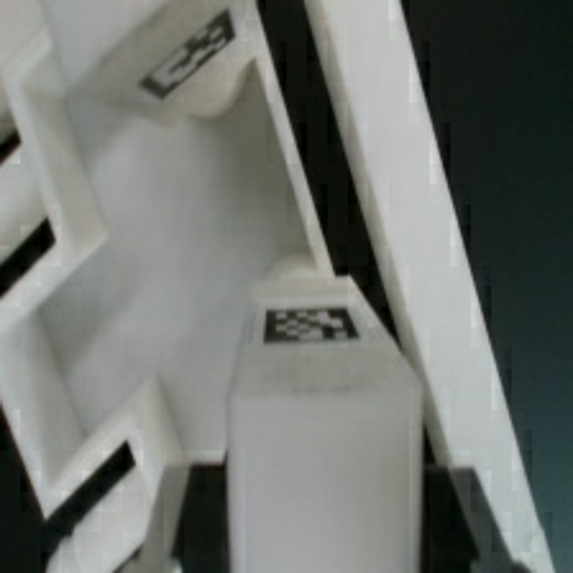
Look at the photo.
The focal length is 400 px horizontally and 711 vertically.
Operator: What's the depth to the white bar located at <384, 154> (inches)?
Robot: 4.8 inches
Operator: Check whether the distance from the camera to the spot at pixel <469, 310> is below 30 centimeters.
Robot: Yes
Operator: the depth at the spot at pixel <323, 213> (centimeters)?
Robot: 15.1 centimeters
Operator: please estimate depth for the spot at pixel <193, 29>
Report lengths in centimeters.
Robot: 7.6 centimeters
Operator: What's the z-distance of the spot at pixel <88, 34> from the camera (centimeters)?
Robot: 6.0 centimeters
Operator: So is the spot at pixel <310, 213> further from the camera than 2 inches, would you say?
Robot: Yes
